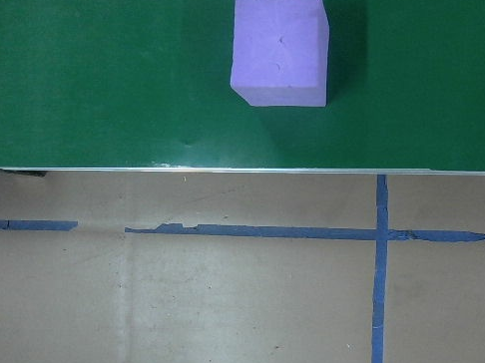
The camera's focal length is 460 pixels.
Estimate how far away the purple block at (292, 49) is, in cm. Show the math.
Physical span: about 6.4 cm
Endpoints: (233, 49), (328, 49)
Apparent span = 328 - 233 = 95 px
Distance from the camera = focal length * physical span / apparent span = 460 * 6.4 / 95 = 31.0 cm
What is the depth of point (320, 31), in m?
0.300
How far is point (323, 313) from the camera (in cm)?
43.5
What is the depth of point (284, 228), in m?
0.438
